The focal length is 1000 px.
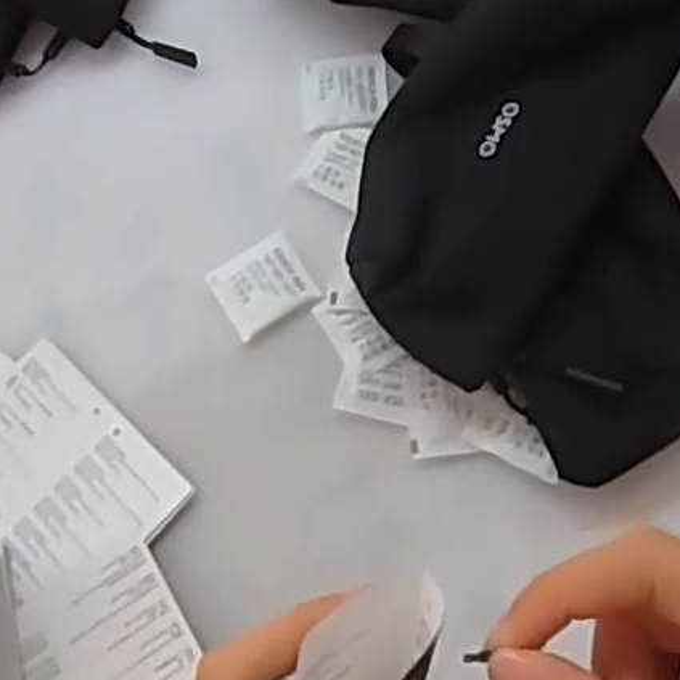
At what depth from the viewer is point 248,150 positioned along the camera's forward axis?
478 mm

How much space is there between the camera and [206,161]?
0.477 m

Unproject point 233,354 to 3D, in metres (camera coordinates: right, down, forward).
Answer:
(-0.047, 0.006, 0.444)

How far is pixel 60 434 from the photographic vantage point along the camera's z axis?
1.441 ft

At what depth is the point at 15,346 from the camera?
0.454 metres

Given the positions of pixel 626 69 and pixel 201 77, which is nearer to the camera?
pixel 626 69

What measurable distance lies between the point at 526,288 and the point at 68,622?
23.1cm

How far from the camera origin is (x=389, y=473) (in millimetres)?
422

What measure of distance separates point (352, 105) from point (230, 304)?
0.115 m

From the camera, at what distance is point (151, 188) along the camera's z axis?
473 millimetres

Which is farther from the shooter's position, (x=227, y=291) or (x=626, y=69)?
(x=227, y=291)

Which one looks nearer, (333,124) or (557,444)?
(557,444)

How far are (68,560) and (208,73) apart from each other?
24.1cm

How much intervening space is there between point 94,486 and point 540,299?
204mm

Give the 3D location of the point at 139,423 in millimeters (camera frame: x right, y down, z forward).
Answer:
(-88, 36, 438)

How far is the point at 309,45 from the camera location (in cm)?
49.0

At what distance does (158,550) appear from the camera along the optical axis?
41.9cm

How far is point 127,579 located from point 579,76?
27.6 cm

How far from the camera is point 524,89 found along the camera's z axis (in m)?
0.406

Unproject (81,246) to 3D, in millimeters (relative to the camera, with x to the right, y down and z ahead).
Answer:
(-121, -44, 464)

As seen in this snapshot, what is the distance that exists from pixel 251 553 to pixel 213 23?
0.264m
